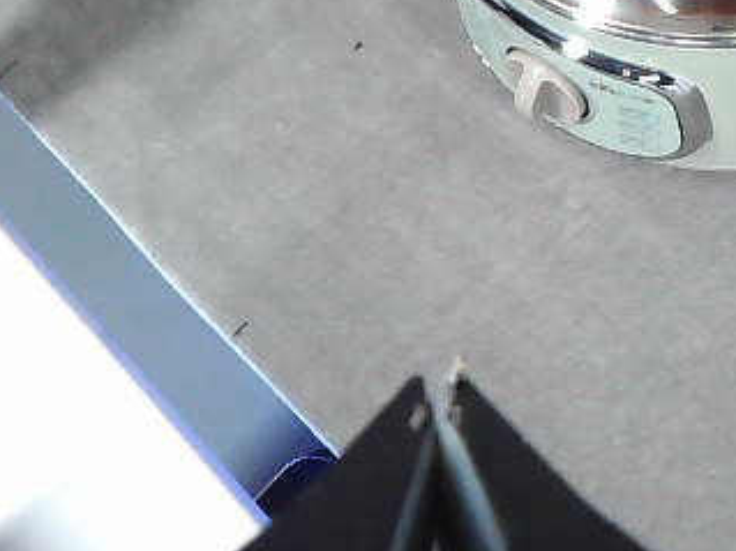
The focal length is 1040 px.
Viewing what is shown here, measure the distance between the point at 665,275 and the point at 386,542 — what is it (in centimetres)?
38.8

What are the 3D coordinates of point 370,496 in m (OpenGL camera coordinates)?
(0.000, -0.020, -0.098)

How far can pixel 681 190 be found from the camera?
18.21 inches

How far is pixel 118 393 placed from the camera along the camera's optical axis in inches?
20.42

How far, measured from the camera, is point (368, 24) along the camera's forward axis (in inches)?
21.14

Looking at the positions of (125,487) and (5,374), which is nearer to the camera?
(125,487)

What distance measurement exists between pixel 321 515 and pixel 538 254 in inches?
15.40

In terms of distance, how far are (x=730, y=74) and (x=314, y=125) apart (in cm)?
23.6

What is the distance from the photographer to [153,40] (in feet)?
1.886

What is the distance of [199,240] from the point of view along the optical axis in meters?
0.530

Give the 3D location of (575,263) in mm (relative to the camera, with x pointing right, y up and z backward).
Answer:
(94, 5, -468)

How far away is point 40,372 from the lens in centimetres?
53.3

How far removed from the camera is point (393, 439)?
0.110 metres

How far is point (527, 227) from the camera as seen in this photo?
480 mm

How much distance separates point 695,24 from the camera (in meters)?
0.342

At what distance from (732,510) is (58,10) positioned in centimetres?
44.5

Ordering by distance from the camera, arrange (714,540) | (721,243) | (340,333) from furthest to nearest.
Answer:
(340,333), (721,243), (714,540)

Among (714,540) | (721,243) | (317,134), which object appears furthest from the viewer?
(317,134)

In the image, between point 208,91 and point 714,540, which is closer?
point 714,540

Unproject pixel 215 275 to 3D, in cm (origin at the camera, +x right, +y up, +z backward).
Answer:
(-7.5, 0.0, -52.1)

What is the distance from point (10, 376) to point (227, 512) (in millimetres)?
138

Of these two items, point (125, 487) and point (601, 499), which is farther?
point (125, 487)

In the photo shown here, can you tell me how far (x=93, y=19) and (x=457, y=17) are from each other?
212 millimetres
